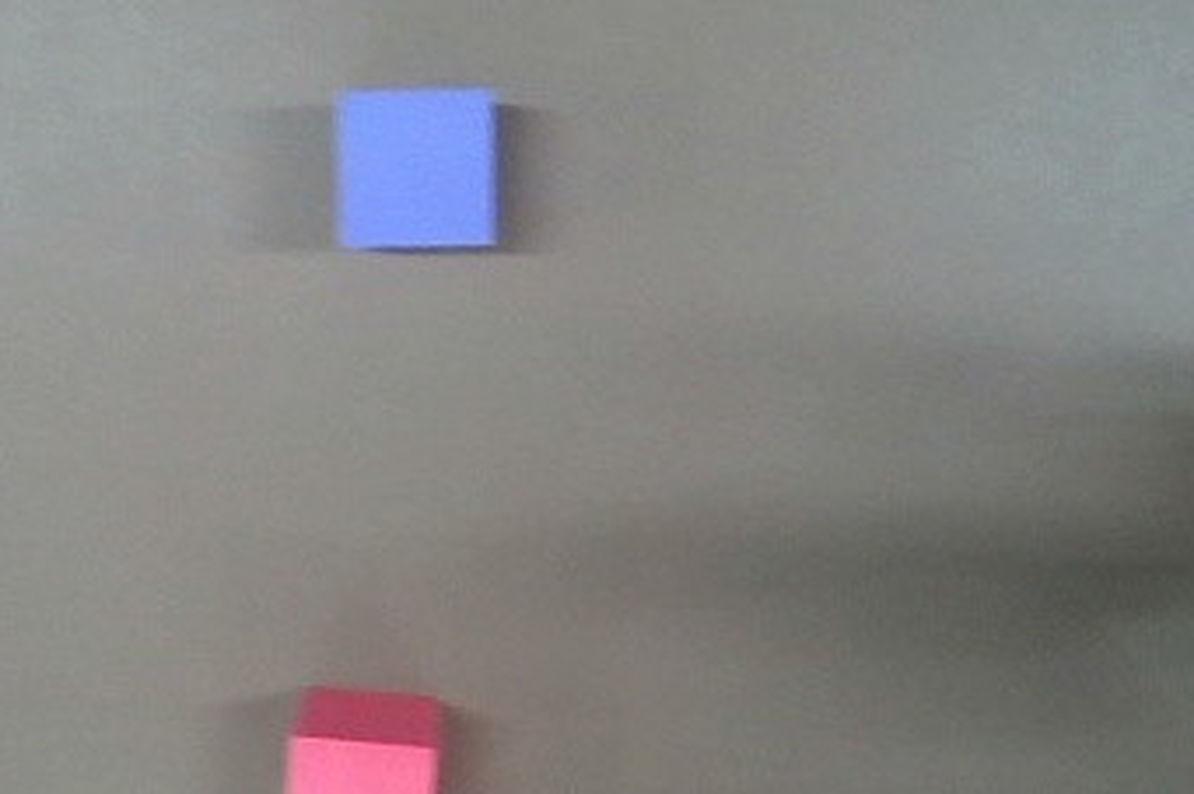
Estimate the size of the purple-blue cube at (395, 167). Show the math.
Real size: about 6.2 cm
Edges: (337, 167), (495, 167)
Apparent size = 495 - 337 = 158 px
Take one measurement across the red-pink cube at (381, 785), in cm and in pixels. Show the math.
Real size: about 6.3 cm
Edges: (289, 779), (436, 789)
Apparent size = sqrt((436 - 289)^2 + (789 - 779)^2) = 147 px
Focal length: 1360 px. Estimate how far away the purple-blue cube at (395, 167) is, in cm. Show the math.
Depth = focal length * real size / apparent size = 1360 * 6.2 / 158 = 53.4 cm
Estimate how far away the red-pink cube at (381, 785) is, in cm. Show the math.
Depth = focal length * real size / apparent size = 1360 * 6.3 / 147 = 58.3 cm
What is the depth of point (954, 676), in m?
0.624
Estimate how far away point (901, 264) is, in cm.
59.3
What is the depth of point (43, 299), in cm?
60.2
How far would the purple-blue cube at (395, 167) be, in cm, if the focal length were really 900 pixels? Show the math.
Depth = focal length * real size / apparent size = 900 * 6.2 / 158 = 35.3 cm
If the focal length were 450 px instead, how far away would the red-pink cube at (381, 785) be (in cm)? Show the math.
Depth = focal length * real size / apparent size = 450 * 6.3 / 147 = 19.3 cm
